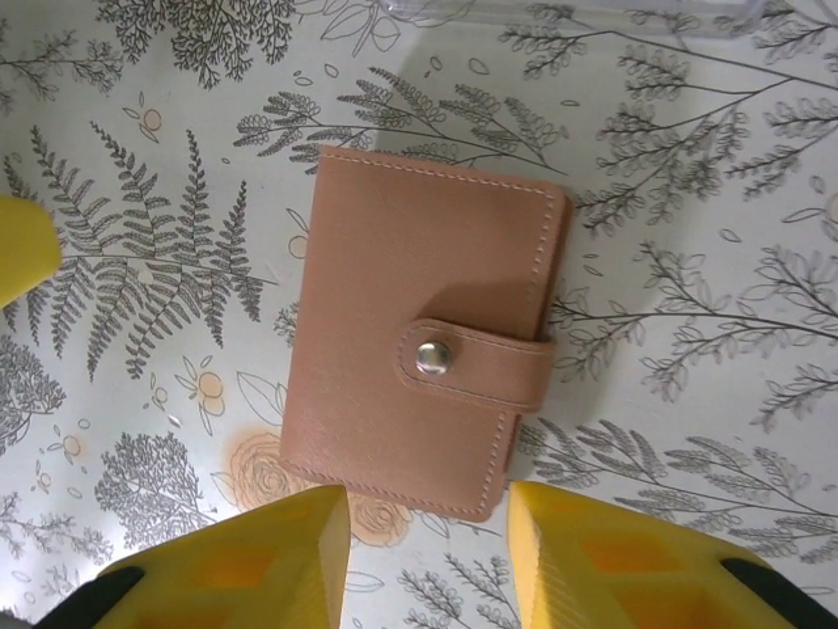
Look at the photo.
(1) How much is the width of the flat tan leather card holder?
[A] 0.23 m
[B] 0.13 m
[C] 0.40 m
[D] 0.08 m
Solution: [D] 0.08 m
